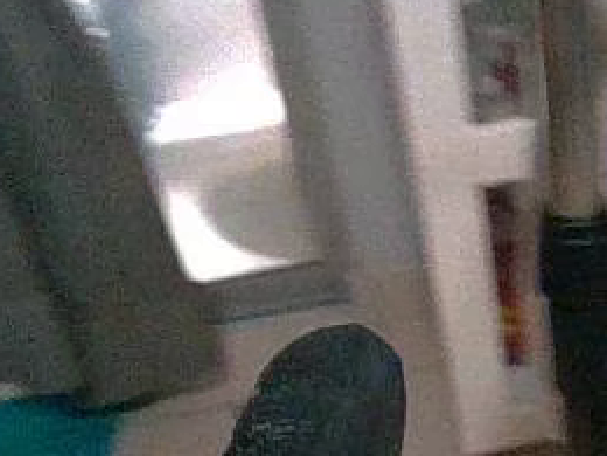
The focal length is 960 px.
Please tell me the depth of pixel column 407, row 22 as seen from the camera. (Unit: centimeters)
about 85.0 centimeters

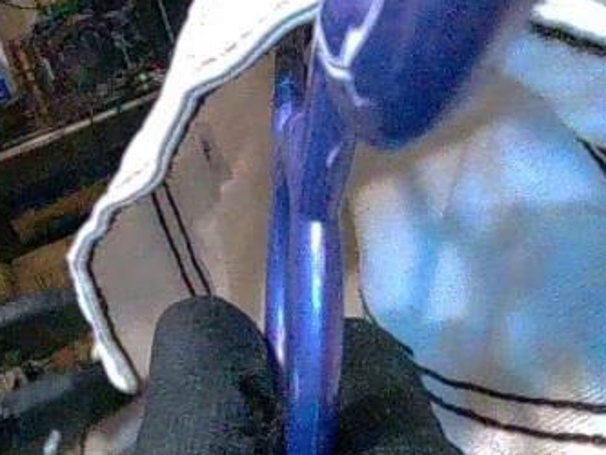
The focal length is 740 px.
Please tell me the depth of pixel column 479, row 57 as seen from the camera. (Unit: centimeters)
about 6.7 centimeters

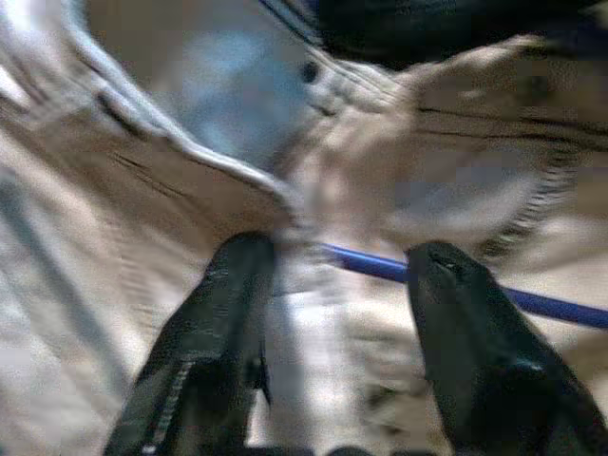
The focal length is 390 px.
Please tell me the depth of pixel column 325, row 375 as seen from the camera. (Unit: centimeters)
about 10.6 centimeters

